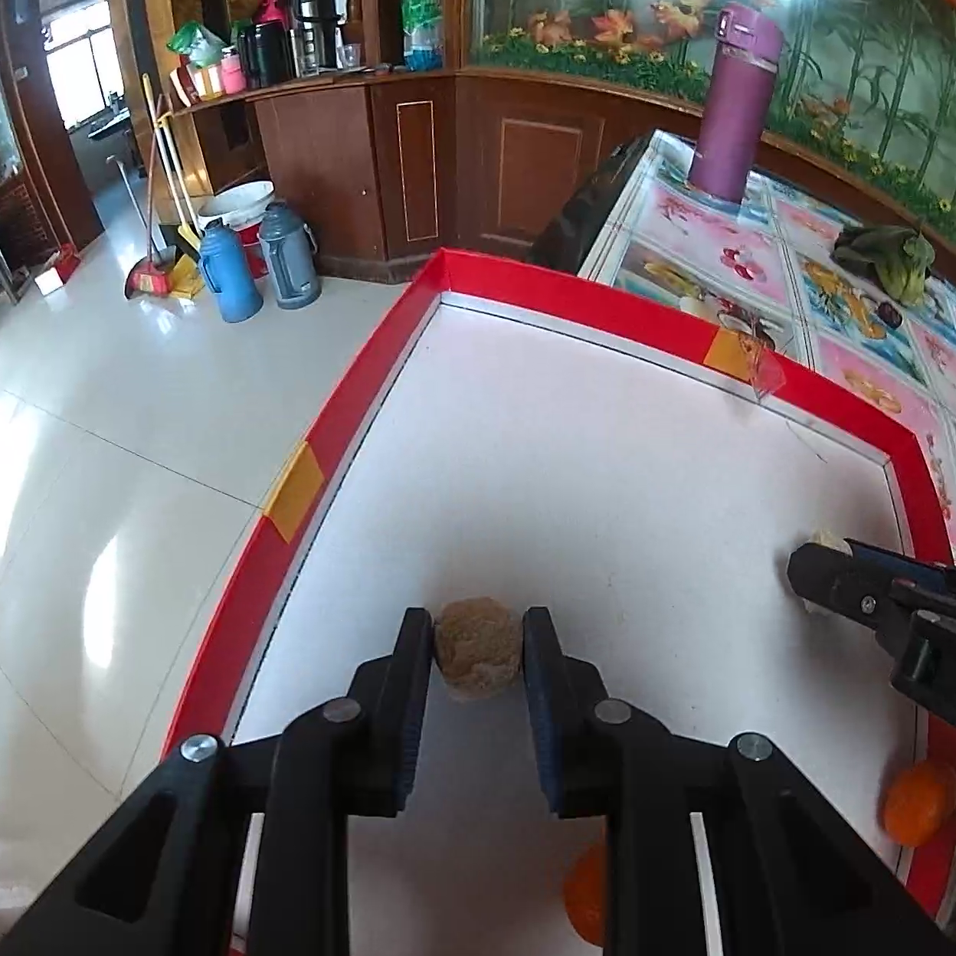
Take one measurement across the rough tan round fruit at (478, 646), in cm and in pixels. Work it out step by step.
Real size: about 2.5 cm
Edges: (478, 597), (478, 696)
Size in the image = 696 - 597 = 99 px
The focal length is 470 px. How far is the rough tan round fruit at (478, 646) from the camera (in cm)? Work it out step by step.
Distance from the camera = focal length * real size / size in the image = 470 * 2.5 / 99 = 11.9 cm
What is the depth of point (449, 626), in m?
0.11
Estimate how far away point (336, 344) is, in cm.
130.8
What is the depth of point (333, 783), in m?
0.06
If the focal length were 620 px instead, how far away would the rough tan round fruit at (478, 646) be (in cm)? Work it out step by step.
Distance from the camera = focal length * real size / size in the image = 620 * 2.5 / 99 = 15.7 cm
